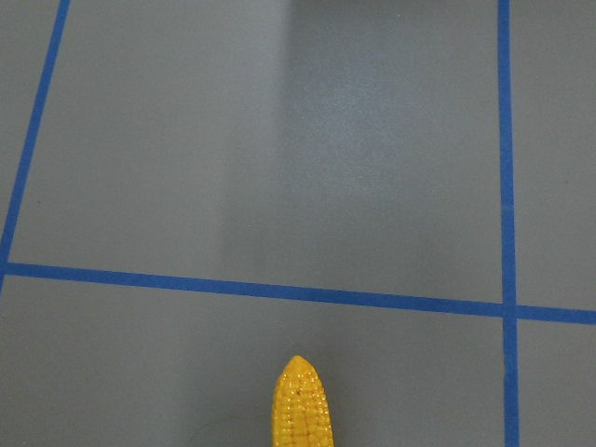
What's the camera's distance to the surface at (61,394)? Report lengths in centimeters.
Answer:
The surface at (61,394) sits about 32.4 centimeters away.
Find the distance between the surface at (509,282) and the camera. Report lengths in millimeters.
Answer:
Its depth is about 322 millimeters.
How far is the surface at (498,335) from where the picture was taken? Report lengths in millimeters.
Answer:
Depth: 315 millimeters.
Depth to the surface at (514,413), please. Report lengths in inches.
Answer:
About 12.0 inches from the camera.
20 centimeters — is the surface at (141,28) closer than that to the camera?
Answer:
No
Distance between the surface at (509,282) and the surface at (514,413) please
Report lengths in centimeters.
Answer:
Approximately 9.2 centimeters.
